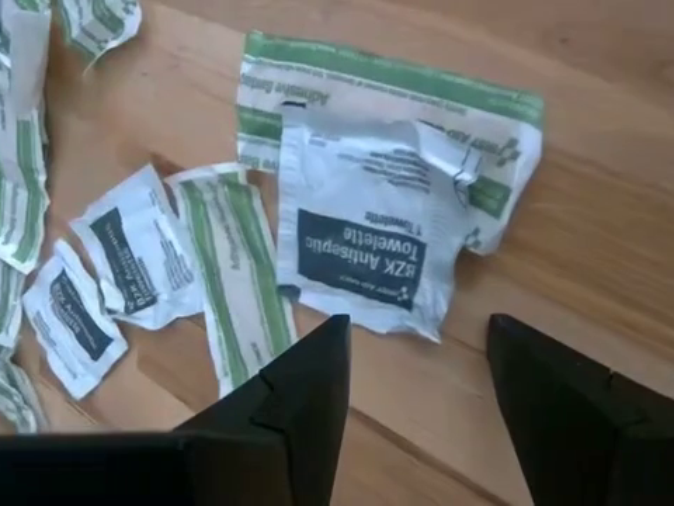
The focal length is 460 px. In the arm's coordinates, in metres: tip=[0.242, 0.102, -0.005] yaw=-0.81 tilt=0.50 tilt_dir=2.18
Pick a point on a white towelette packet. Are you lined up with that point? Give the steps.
White towelette packet: pixel (372, 242)
Going straight down, the gripper lands at: (438, 319)
Gap right in the picture ≈ -0.018 m
Gap up in the picture ≈ 0.019 m
Picture right, in the arm's axes = (cos(yaw), sin(yaw)) = (cos(-0.81), sin(-0.81)) = (0.689, -0.724)
Picture up, in the arm's axes = (-sin(yaw), cos(yaw)) = (0.724, 0.689)
Move = gap right × picture right + gap up × picture up = -0.018 × (0.689, -0.724) + 0.019 × (0.724, 0.689) = (0.001, 0.026) m
Goal = tip + move = (0.242, 0.102) + (0.001, 0.026) = (0.243, 0.128) m
Distance to move = √(0.001² + 0.026²) = 0.026 m
Lined up (within 0.02 m)? 0.026 ≥ 0.02, so no
